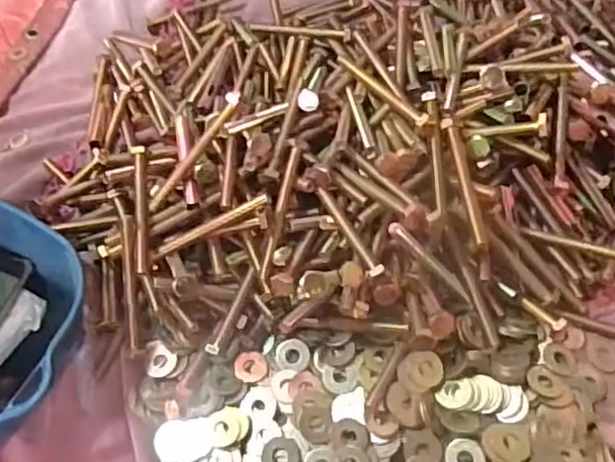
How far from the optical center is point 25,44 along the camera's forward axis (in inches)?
26.36

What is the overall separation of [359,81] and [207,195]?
15.4cm

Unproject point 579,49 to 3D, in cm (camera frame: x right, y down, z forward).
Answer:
(23.9, -16.2, 58.6)

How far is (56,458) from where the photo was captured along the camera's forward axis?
0.44 m

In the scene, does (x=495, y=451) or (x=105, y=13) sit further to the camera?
(x=105, y=13)

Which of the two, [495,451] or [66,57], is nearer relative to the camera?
[495,451]

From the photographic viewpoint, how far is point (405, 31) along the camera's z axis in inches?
21.63

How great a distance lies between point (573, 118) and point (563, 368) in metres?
0.20

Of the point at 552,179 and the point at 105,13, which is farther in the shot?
the point at 105,13

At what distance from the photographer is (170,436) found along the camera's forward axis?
0.44 metres

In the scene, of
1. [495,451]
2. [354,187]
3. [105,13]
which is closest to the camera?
[495,451]

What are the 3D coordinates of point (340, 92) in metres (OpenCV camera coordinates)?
(0.026, -0.112, 0.524)

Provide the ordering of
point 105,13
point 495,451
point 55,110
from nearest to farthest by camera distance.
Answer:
point 495,451
point 55,110
point 105,13

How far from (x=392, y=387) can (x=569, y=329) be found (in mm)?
152

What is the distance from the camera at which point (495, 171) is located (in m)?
0.51

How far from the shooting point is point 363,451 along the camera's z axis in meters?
0.43

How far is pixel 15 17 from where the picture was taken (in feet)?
2.27

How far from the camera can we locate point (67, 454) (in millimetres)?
442

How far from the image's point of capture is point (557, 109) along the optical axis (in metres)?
0.52

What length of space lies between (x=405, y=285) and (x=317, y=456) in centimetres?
13.2

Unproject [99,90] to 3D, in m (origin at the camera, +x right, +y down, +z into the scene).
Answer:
(-0.199, -0.134, 0.607)

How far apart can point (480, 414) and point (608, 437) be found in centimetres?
8.0

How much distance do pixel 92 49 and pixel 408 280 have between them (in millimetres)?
417
